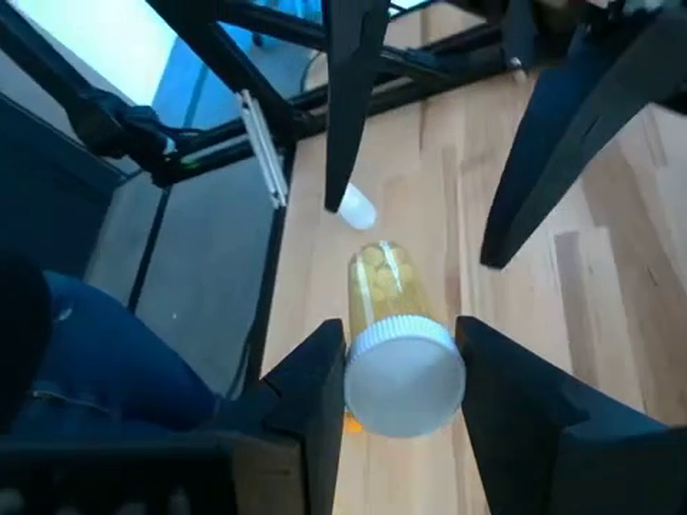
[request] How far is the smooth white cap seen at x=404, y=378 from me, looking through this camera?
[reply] Close to 9.4 cm.
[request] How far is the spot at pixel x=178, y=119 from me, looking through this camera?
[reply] Close to 266.2 cm.
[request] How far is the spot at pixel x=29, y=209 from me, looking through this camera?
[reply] Close to 217.1 cm.
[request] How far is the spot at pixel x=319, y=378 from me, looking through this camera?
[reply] Close to 7.5 cm.
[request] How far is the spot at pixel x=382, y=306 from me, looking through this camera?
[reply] Close to 11.0 cm.
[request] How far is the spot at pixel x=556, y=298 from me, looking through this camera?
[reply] Close to 38.4 cm.
